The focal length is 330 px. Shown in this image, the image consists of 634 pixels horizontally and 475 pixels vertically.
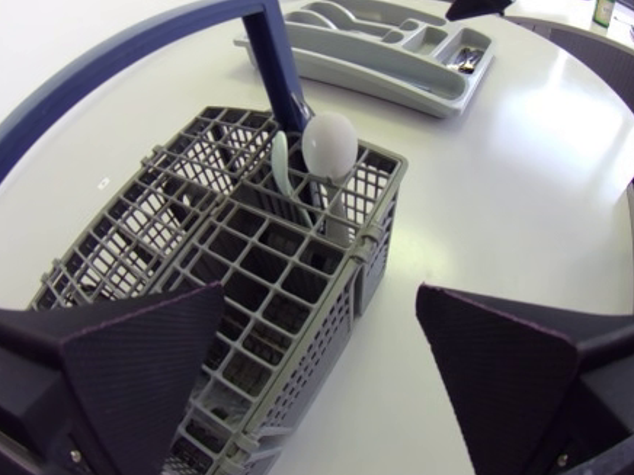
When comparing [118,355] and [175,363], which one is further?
[175,363]

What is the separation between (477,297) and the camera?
3.18 inches

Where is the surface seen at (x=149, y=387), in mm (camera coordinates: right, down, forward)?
(-40, 37, 66)

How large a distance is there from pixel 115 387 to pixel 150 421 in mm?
18

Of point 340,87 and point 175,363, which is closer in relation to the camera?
point 175,363

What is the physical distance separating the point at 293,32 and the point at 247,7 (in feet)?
1.375

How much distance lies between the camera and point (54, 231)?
0.330 meters

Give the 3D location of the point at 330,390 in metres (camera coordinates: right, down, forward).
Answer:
(0.010, 0.109, 0.217)

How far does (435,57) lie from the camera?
0.384m

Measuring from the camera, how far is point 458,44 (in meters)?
0.453

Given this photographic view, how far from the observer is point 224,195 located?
163 millimetres

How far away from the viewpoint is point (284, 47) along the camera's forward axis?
0.465 feet

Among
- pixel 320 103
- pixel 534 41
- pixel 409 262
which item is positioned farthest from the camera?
pixel 534 41

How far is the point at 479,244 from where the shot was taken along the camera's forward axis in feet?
0.873

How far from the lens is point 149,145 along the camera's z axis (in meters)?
0.396

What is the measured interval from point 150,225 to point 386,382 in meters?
0.183

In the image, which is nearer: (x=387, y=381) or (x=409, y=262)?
(x=387, y=381)

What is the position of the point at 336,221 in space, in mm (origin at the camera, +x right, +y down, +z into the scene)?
(9, -7, 153)

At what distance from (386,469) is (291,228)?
0.574ft

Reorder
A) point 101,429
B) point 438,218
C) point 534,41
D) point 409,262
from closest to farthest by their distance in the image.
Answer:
1. point 101,429
2. point 409,262
3. point 438,218
4. point 534,41

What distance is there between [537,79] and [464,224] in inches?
14.38

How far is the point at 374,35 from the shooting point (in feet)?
1.648

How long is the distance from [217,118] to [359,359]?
196mm
